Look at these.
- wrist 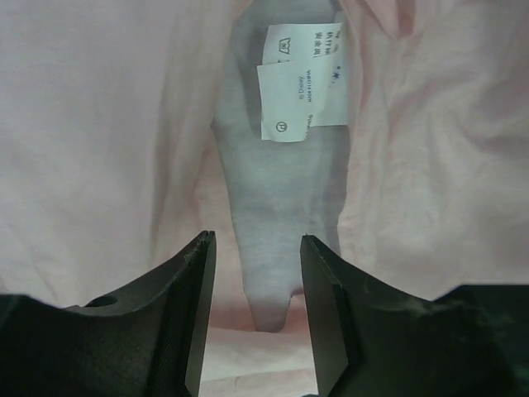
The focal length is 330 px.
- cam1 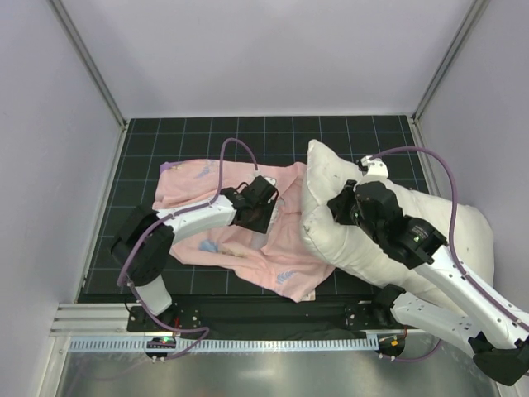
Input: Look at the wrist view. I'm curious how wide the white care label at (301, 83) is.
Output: The white care label at (301, 83): about 0.042 metres.
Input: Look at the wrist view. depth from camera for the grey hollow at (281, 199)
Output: I'd say 0.180 metres.
